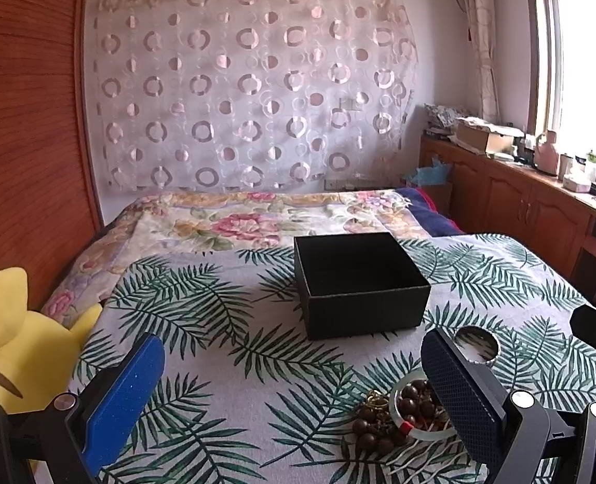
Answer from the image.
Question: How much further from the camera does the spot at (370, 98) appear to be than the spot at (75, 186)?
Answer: 3.4 feet

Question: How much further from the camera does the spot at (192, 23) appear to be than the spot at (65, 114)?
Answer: 2.5 feet

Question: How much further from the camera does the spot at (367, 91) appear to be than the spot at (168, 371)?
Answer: 5.7 feet

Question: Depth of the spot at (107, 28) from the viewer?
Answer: 5.0 feet

